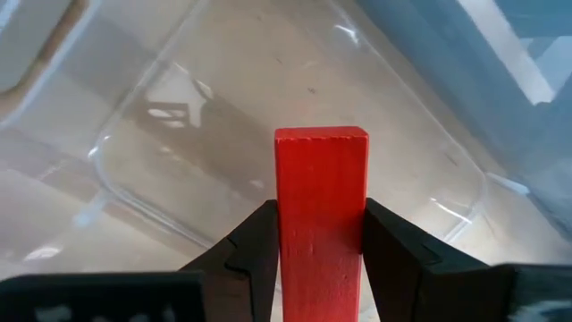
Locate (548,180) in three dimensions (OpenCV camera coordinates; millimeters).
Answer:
(153, 11, 171)

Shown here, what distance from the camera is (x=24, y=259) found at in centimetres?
12.9

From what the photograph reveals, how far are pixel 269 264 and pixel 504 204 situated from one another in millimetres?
160

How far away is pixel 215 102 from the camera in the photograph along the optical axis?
0.403 feet

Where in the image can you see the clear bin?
[269, 81]

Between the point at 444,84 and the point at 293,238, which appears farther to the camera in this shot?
the point at 444,84

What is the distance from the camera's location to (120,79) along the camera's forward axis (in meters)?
0.11

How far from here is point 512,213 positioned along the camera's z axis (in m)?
0.17

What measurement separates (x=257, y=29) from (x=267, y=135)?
1.75 inches

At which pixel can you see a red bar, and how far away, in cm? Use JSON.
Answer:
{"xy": [321, 215], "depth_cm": 9.0}

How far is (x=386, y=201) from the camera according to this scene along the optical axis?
0.16 m

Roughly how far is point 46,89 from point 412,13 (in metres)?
0.15

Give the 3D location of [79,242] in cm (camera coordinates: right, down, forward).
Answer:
(-9.8, 3.7, 13.2)

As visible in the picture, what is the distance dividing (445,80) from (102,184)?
0.537ft

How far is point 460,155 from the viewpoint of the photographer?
154mm

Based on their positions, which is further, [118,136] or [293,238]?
[118,136]

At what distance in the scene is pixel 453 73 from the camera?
0.448ft

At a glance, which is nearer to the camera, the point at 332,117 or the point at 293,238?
the point at 293,238

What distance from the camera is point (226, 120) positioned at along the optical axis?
0.413 feet
